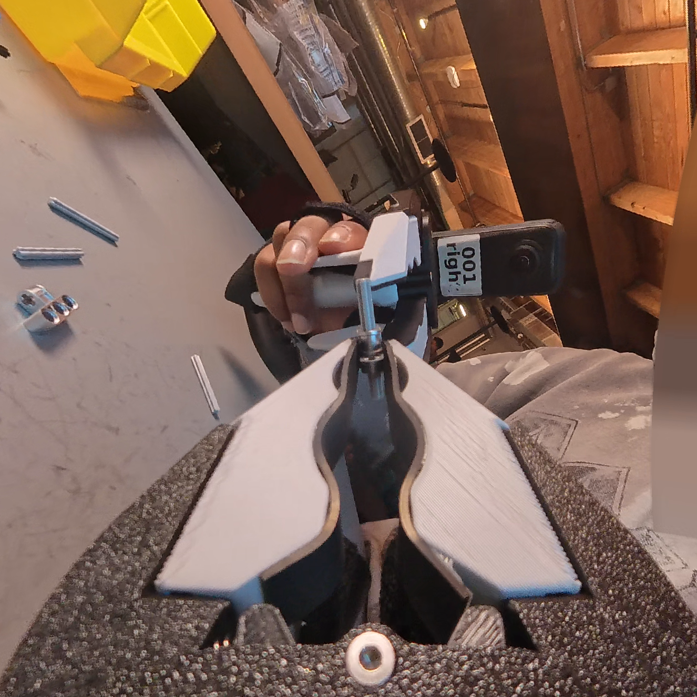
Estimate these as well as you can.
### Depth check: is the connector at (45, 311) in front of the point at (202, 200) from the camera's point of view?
yes

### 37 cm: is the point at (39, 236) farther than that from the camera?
no

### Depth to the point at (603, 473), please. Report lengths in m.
0.285

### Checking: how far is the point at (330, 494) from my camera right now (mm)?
77

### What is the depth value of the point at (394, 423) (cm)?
10.6

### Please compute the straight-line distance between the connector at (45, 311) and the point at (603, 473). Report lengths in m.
0.336

